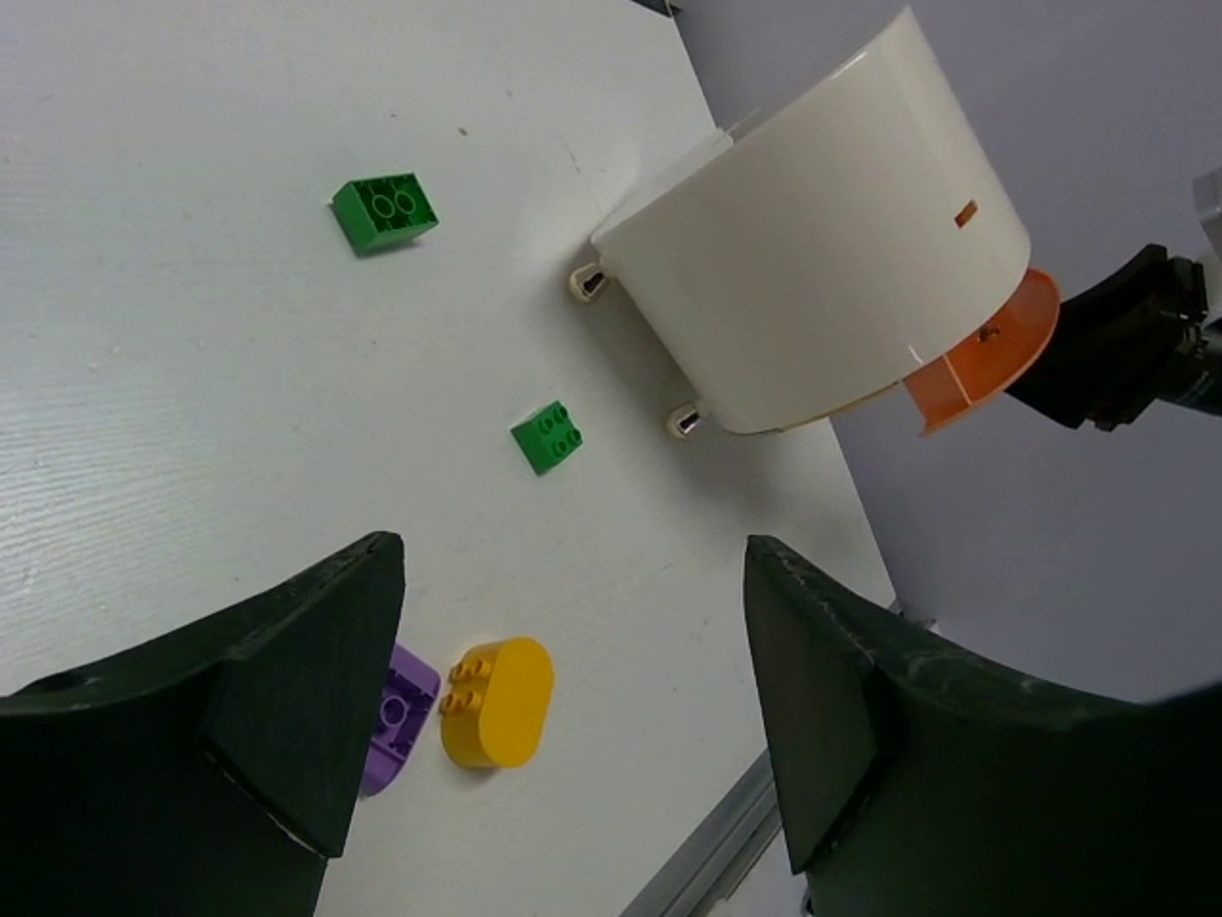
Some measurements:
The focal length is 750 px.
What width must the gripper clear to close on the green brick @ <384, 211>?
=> About 3.7 centimeters.
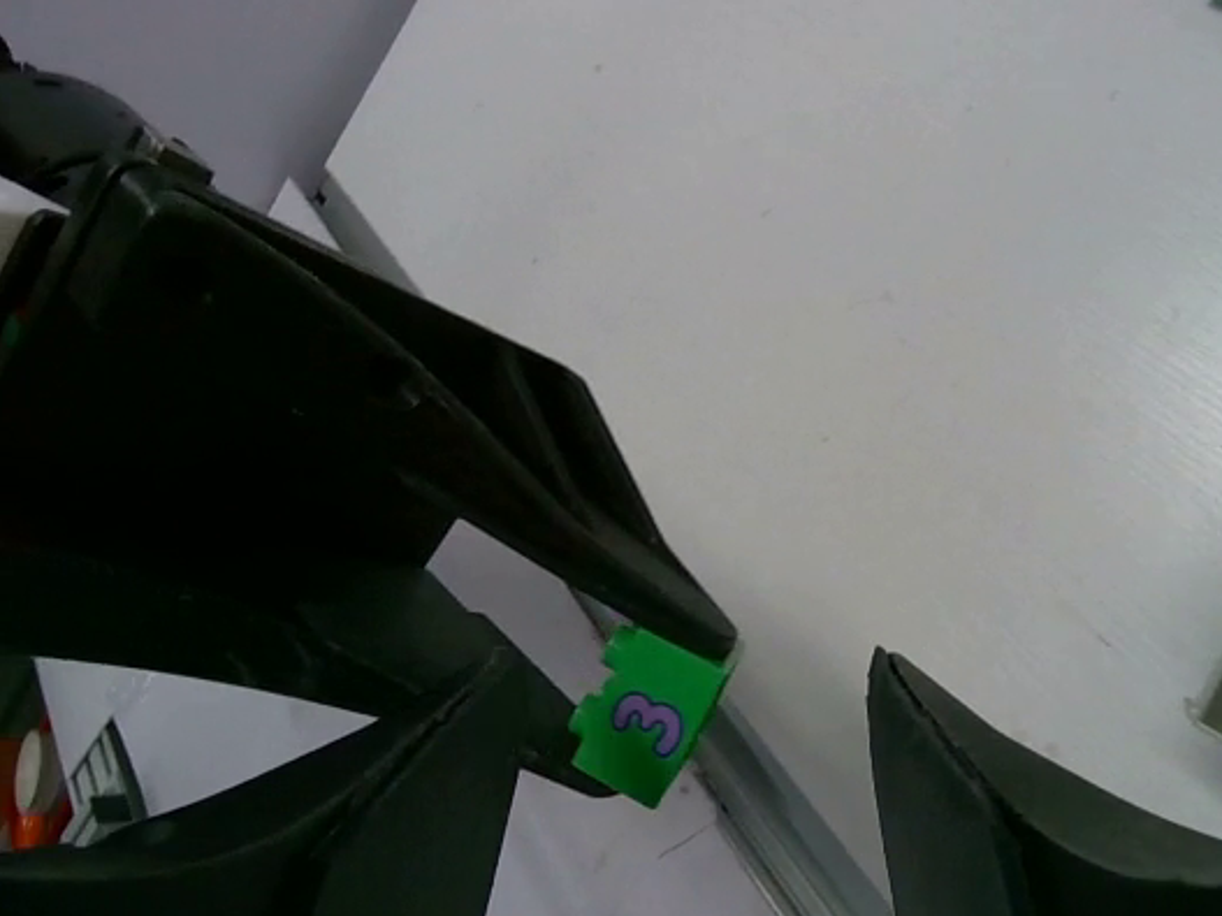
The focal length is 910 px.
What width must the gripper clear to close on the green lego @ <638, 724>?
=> About 2.0 centimeters.
